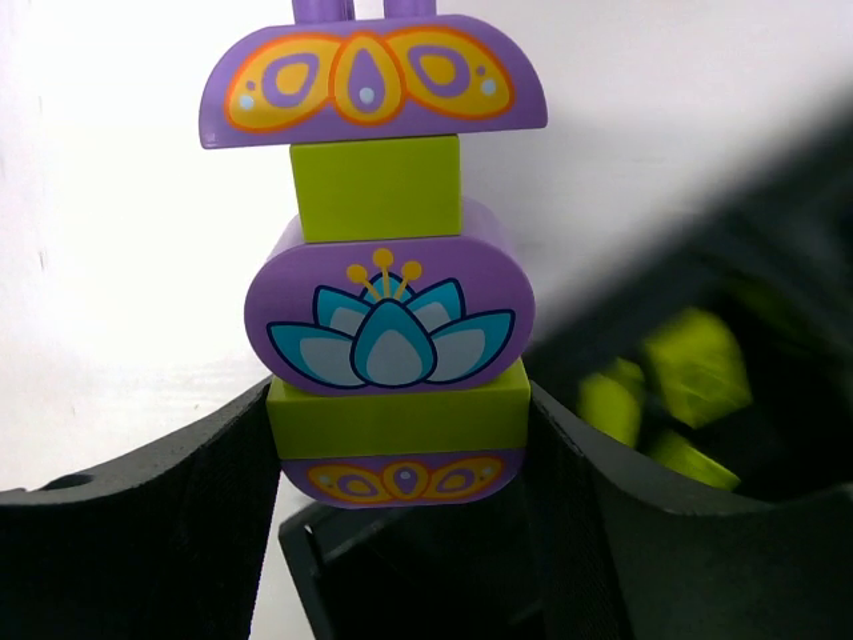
How far should the jaws open to grab the block located at <375, 190>? 2 cm.
How far is the yellow-green lego located at <481, 419> from where the picture was taken? 13 cm.
The block located at <375, 190> is how far from the camera? 10 cm.
The block located at <375, 190> length? 3 cm.
